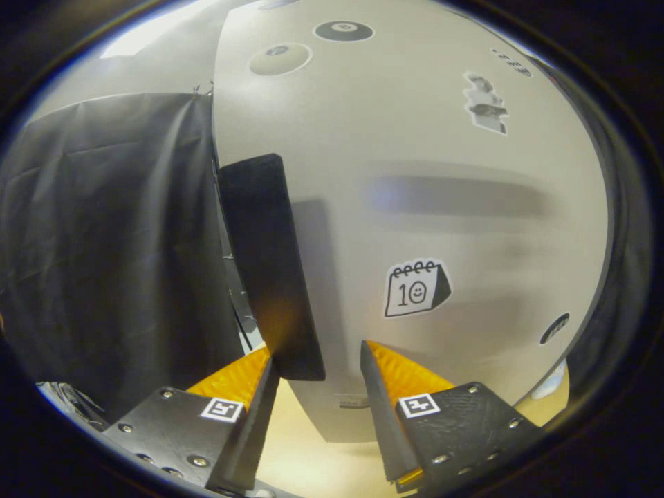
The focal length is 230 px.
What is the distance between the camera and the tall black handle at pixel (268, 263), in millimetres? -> 108 millimetres.
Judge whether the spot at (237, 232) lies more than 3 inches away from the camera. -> Yes.
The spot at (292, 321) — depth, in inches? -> 4.6 inches.
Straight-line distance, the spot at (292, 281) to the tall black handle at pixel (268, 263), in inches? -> 0.6 inches.
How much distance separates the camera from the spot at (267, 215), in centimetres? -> 10.1 centimetres.
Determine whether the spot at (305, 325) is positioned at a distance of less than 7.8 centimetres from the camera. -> No.
